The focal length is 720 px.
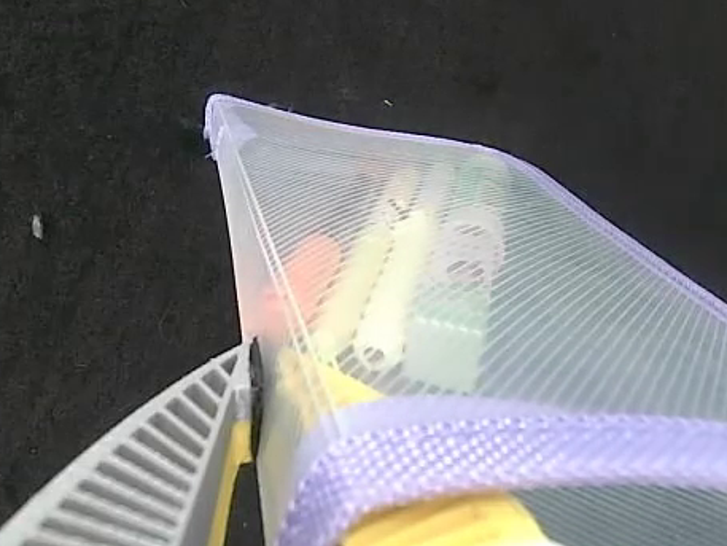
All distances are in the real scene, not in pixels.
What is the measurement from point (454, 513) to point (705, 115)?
0.289m

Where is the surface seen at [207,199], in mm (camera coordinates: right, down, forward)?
(-59, -28, 270)

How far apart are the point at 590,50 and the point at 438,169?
9.8 cm

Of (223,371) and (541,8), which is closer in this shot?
(223,371)

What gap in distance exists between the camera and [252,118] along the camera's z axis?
0.266 metres

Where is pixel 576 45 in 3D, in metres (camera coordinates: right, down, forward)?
(0.090, -0.096, 0.306)

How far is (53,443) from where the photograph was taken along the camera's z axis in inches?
10.16

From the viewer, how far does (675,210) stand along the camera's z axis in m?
0.318

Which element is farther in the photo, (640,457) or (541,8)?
(541,8)

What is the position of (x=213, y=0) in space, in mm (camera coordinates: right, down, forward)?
(-57, -104, 270)

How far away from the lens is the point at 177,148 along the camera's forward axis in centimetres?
26.7

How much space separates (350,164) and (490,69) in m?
0.085

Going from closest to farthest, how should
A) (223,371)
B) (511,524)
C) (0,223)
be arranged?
(511,524), (223,371), (0,223)

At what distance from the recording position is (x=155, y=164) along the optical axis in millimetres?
266

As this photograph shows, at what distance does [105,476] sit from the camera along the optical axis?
9.6cm

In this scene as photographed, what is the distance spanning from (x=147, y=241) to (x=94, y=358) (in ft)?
0.152

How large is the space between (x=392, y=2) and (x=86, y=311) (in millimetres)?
168

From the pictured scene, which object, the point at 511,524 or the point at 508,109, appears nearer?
the point at 511,524

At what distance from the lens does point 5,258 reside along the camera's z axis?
25.4 centimetres

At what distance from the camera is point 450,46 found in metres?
0.293

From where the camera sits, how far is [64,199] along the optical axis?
258 millimetres

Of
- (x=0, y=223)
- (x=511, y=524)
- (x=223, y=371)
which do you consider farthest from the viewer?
(x=0, y=223)

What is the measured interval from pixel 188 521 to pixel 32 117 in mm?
209
